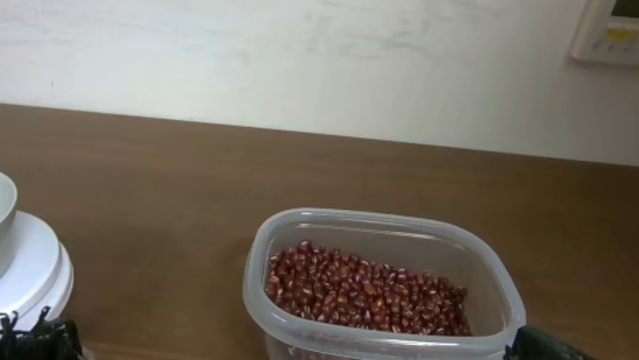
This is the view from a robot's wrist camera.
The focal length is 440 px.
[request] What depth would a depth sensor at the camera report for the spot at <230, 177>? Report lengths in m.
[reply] 0.495 meters
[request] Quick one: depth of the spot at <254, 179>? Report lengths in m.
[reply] 0.498 meters
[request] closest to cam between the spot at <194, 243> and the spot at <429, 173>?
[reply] the spot at <194, 243>
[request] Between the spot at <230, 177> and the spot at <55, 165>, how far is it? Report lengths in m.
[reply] 0.194 meters
